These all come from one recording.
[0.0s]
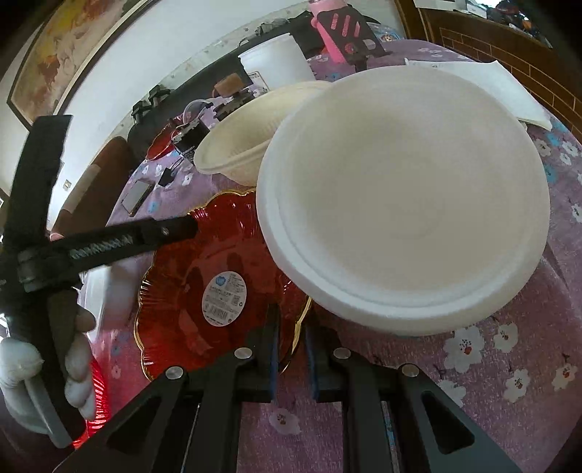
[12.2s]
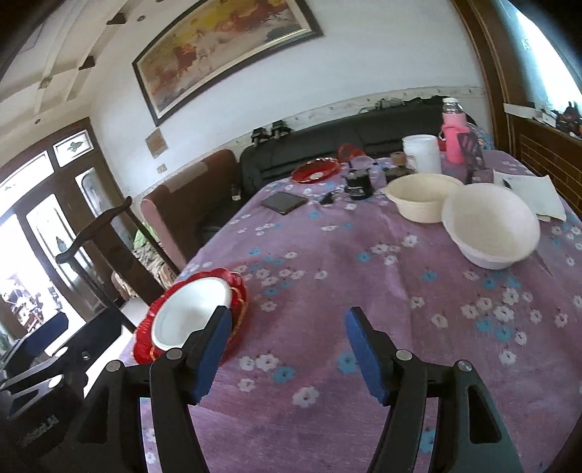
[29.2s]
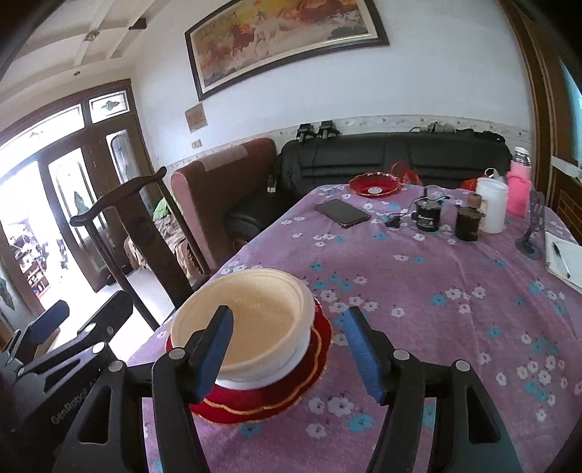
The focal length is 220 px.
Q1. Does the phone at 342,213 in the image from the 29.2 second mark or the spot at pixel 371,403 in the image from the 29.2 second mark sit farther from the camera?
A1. phone at 342,213 in the image from the 29.2 second mark

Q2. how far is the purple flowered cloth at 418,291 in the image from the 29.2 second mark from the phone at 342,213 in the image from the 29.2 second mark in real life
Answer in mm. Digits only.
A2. 301

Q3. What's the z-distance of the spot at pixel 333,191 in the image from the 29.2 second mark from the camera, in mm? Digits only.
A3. 683

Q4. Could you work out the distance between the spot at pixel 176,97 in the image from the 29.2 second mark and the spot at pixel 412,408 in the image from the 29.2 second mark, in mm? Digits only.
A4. 3035

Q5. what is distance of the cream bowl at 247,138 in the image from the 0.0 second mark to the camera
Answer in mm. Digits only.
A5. 227

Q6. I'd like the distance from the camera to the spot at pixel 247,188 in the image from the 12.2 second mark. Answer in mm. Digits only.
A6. 1724

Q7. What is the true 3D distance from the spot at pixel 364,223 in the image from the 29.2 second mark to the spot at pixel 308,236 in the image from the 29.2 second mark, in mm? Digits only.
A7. 134

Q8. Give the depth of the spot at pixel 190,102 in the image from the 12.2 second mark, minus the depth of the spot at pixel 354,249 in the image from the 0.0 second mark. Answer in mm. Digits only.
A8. 1548

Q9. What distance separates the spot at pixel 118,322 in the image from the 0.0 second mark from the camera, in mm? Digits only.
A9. 185

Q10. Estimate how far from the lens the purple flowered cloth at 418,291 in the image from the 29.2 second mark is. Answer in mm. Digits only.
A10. 280

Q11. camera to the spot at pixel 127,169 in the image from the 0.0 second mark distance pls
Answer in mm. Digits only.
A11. 1284

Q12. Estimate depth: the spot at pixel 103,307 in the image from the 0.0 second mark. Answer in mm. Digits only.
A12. 158

